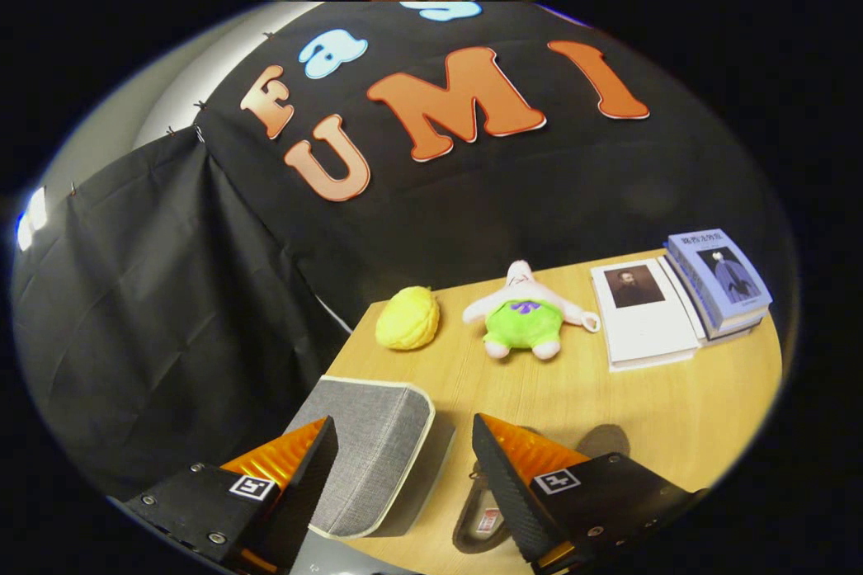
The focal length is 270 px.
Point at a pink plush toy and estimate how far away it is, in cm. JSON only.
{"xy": [528, 314], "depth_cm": 42.4}
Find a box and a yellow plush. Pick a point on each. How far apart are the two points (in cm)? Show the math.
Box: pixel (370, 454), depth ≈ 26.4 cm
Yellow plush: pixel (408, 317), depth ≈ 61.5 cm
Offset in the image plane ≈ 17.3 cm
Depth offset = 61.5 − 26.4 = 35.1 cm
Distance = √(offset in the image plane² + depth offset²) = √(17.3² + 35.1²) = 39.1 cm
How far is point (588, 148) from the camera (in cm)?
40.9
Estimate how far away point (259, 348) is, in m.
0.94
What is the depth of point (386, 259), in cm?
92.6
